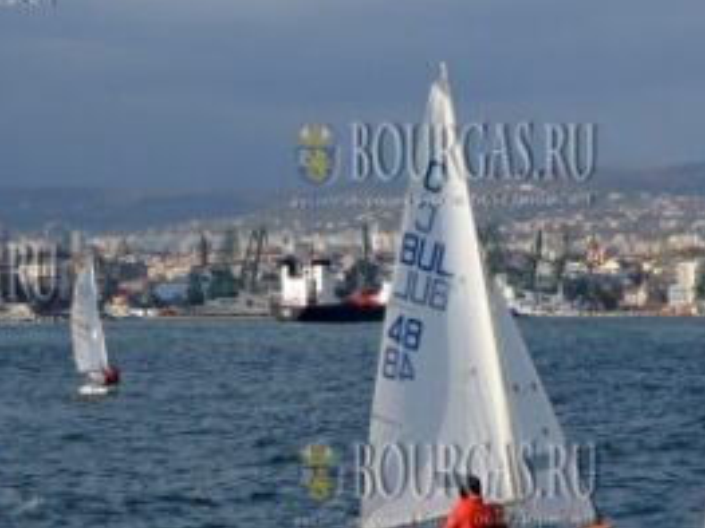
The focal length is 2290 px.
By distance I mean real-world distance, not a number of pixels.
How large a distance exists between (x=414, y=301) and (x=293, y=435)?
108 feet

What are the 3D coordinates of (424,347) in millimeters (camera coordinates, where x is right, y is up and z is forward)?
(958, -1100, 30304)

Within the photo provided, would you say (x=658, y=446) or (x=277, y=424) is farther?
(x=277, y=424)

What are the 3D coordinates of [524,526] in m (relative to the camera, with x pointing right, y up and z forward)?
(2.45, -3.75, 32.55)

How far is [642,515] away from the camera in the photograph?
39844 millimetres

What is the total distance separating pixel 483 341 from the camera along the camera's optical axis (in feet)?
99.1

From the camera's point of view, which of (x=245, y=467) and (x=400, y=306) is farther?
(x=245, y=467)

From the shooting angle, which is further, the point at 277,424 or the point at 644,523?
the point at 277,424

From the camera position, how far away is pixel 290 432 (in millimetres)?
64070

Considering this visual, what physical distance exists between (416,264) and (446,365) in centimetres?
140

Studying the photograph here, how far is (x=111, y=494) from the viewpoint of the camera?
45365mm

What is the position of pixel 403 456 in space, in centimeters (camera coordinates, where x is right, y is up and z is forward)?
(68, -257, 3040)

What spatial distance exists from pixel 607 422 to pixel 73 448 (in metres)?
16.9

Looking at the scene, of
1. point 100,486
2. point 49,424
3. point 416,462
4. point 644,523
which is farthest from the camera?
point 49,424

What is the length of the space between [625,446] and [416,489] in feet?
87.8

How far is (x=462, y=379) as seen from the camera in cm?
3024

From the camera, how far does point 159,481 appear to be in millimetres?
48582

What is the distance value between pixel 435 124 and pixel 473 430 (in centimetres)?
411

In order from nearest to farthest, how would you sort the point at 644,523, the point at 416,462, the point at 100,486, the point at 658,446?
1. the point at 416,462
2. the point at 644,523
3. the point at 100,486
4. the point at 658,446

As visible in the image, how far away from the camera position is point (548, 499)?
101 ft

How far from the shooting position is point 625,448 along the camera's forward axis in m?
55.6

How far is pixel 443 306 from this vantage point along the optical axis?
99.3ft

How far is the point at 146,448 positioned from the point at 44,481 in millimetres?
9623
